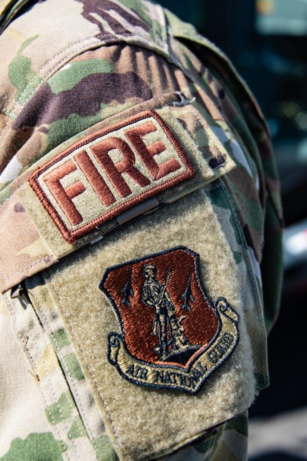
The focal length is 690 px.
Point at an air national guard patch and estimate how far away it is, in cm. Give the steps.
Location: (168, 322)
Endpoints: (137, 260), (198, 390)
Span in the image = √((198 - 137)² + (390 - 260)²) = 144 px
Physical span ≈ 7.8 cm
Depth = focal length · physical span / span in the image = 690 · 7.8 / 144 = 37.4 cm
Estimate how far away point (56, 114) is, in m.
0.392
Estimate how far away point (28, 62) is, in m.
0.409
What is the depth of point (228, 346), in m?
0.381
